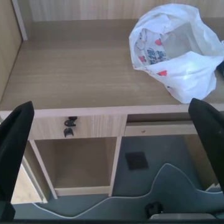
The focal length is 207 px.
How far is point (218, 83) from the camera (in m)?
0.533
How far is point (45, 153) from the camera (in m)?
0.735
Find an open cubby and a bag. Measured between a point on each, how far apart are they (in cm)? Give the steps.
Open cubby: at (76, 168), depth ≈ 95.0 cm
Bag: at (175, 50), depth ≈ 62.0 cm
Offset in the image plane ≈ 54.6 cm
Depth offset = 95.0 − 62.0 = 33.0 cm
Straight-line distance = √(offset in the image plane² + depth offset²) = √(54.6² + 33.0²) = 63.8 cm
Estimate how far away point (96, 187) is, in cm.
90.8
